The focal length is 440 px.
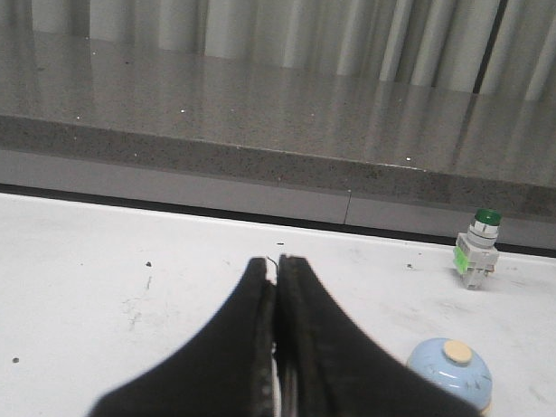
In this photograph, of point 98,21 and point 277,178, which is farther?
point 98,21

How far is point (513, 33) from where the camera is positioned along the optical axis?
3.451 ft

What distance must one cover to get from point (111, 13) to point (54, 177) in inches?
26.50

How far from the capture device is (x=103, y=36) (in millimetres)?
1059

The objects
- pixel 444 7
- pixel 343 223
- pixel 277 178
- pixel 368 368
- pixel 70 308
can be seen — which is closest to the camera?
pixel 368 368

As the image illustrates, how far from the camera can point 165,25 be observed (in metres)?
1.042

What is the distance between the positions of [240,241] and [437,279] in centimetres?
21.7

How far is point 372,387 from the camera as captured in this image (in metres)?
0.065

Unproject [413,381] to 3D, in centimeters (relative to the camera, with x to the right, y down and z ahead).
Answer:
(2.0, 2.6, 6.8)

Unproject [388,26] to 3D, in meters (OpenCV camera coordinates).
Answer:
(0.266, -0.439, 1.056)

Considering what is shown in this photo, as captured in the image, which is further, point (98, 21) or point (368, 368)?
point (98, 21)

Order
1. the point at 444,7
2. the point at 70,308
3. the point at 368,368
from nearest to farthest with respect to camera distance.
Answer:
the point at 368,368, the point at 70,308, the point at 444,7

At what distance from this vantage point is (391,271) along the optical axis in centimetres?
48.4

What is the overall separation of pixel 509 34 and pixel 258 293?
3.872 feet

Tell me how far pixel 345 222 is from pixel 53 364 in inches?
13.76

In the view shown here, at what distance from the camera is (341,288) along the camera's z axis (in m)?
0.446

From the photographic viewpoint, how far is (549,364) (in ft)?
1.263

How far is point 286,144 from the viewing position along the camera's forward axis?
52.7 centimetres

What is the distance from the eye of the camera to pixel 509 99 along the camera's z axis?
42.52 inches

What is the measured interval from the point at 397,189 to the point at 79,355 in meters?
0.366

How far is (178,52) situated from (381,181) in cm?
73.8

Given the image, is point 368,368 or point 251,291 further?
point 251,291

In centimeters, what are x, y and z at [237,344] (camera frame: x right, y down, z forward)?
(-0.7, 2.3, 7.8)
